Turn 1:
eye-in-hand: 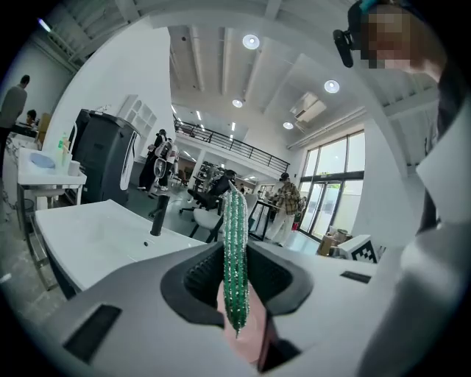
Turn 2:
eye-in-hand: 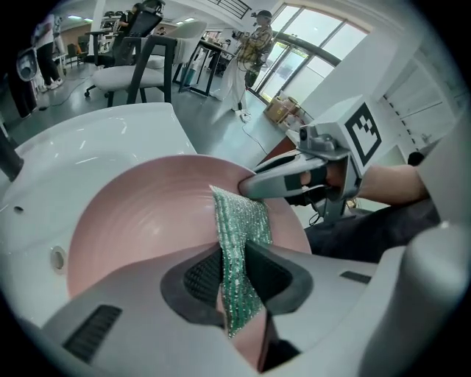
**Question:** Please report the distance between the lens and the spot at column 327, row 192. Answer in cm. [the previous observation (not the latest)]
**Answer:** It's about 369 cm away.

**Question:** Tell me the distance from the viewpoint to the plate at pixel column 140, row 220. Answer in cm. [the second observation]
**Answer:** Close to 9 cm.

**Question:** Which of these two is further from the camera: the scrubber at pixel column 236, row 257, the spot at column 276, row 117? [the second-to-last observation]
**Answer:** The spot at column 276, row 117, I'd say.

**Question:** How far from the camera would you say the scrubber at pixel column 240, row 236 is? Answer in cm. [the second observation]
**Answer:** I'd estimate 10 cm.

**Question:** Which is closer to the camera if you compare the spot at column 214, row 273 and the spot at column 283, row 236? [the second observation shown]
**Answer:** It looks like the spot at column 214, row 273 is nearer.

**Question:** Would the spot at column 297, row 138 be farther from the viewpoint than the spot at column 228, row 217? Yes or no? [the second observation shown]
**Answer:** Yes

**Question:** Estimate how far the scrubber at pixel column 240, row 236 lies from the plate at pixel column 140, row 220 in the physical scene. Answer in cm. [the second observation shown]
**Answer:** It's about 10 cm.

